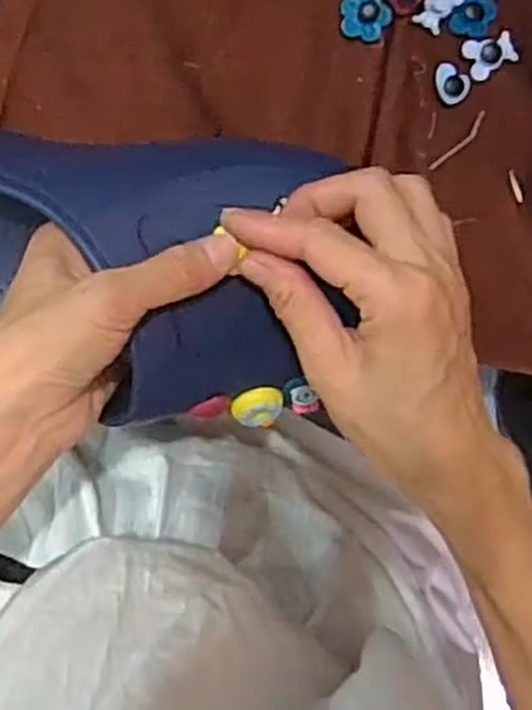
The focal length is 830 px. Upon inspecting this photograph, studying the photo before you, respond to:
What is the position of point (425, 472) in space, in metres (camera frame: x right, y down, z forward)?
(0.059, 0.043, 0.316)

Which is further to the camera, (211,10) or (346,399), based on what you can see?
(211,10)

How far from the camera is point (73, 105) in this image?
1.307 feet

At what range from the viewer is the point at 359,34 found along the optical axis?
1.358 feet

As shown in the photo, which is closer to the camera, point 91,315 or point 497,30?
point 91,315

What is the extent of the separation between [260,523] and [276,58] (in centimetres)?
24.9

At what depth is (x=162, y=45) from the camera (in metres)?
0.403

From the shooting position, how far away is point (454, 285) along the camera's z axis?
0.313 m

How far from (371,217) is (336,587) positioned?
226 millimetres

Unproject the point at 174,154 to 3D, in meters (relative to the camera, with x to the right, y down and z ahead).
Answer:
(-0.040, -0.087, 0.350)

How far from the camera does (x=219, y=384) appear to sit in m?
0.363

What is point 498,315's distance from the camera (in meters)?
0.458

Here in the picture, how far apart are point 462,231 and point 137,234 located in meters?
0.189

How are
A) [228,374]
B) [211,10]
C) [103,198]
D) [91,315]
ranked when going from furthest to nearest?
[211,10], [228,374], [103,198], [91,315]

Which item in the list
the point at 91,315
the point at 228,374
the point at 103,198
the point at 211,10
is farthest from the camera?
the point at 211,10

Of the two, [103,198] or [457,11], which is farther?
[457,11]

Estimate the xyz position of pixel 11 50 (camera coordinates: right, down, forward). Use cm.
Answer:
(-12.5, -15.0, 39.0)

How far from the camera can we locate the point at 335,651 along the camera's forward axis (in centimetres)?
41.6

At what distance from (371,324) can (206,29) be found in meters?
0.196

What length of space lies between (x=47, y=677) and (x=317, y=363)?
14.5 cm

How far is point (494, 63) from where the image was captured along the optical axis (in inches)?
16.72

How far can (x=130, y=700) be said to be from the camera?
0.260 meters
